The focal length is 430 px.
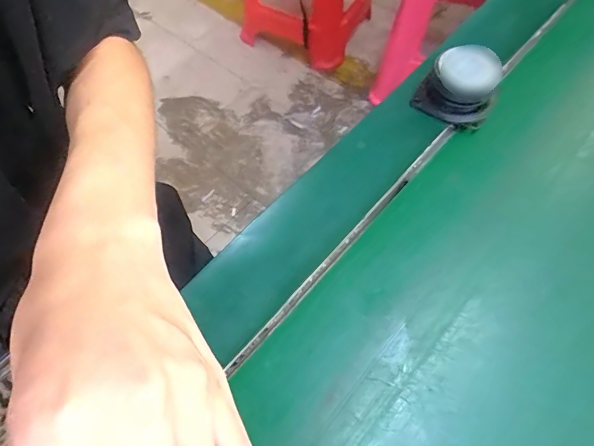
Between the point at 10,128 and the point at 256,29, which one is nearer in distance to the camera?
the point at 10,128

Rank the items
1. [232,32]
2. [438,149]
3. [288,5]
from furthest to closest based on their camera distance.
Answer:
[288,5]
[232,32]
[438,149]

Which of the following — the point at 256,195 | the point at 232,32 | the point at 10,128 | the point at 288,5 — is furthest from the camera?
the point at 288,5

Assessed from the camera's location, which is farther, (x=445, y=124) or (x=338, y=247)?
(x=445, y=124)

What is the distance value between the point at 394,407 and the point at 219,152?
1.08 m

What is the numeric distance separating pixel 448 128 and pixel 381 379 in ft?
0.59

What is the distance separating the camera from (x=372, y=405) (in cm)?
22.1

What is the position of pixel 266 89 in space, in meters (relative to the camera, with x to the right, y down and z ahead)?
(-0.094, -0.415, 1.332)

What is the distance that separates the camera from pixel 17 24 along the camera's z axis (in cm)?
22.4

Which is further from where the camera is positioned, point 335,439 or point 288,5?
point 288,5

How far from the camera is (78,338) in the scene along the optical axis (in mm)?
138

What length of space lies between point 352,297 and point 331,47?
3.874 feet

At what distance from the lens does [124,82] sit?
292mm

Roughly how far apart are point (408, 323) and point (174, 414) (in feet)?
0.49

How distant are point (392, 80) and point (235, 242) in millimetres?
1248

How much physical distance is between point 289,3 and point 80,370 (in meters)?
1.69

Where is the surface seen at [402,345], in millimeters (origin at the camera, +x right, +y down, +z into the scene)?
(57, 66, 237)

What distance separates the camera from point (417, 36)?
118.3 centimetres

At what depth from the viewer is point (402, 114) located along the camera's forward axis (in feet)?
1.02

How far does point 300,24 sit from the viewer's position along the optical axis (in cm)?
128.0

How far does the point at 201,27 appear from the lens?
1.44 metres

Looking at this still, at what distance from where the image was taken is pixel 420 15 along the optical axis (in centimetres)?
112.7

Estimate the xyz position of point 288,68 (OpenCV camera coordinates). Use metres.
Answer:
(-0.027, -0.492, 1.374)
